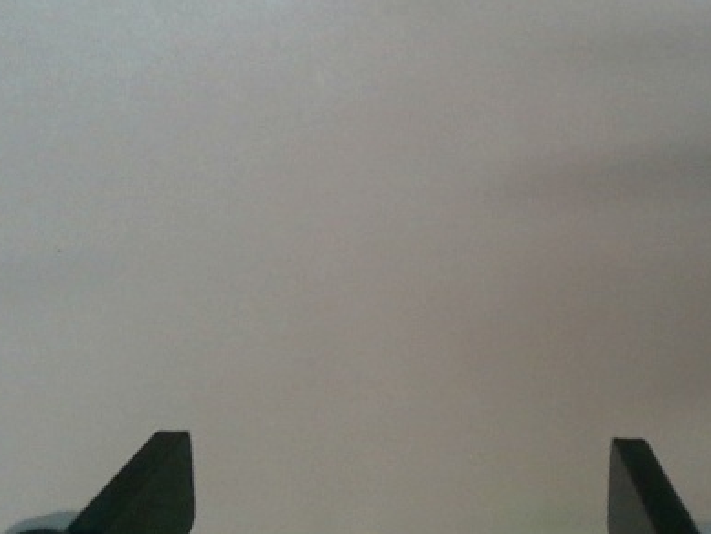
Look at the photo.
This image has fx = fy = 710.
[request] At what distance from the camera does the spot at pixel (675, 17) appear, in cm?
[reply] 49.1
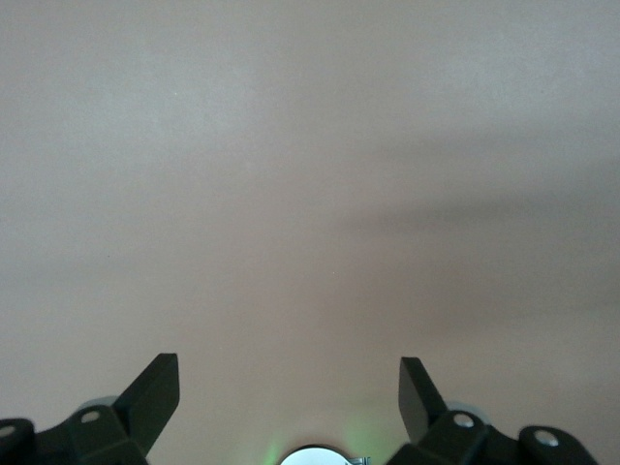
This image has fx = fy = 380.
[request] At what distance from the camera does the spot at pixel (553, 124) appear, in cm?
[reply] 52.8
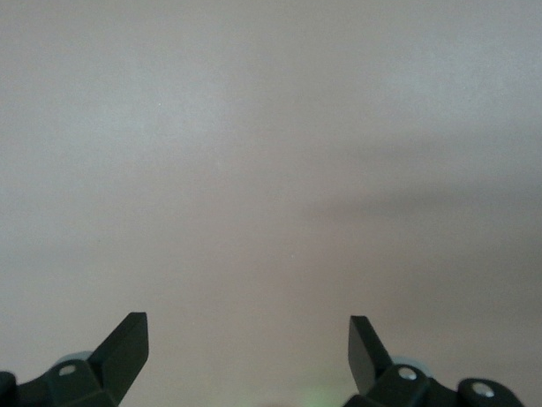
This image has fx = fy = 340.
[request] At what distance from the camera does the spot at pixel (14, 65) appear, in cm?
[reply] 55.4
